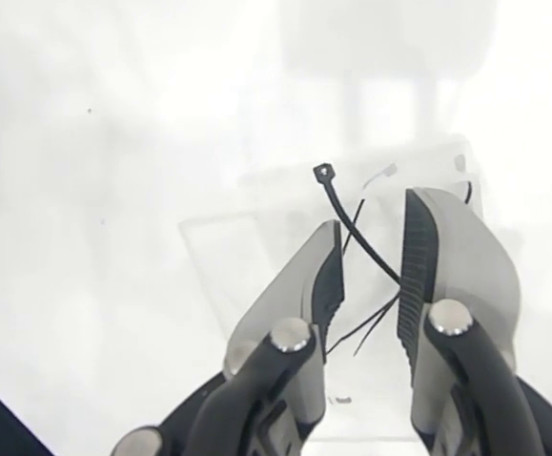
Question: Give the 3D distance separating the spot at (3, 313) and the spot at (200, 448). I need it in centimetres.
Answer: approximately 23.6cm

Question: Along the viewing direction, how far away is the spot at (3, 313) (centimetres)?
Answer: approximately 26.8cm

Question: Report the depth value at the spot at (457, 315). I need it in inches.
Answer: approximately 3.2in

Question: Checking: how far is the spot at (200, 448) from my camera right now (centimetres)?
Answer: approximately 7.1cm

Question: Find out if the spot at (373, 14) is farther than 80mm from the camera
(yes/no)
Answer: yes

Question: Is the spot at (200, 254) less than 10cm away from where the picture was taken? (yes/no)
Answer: no

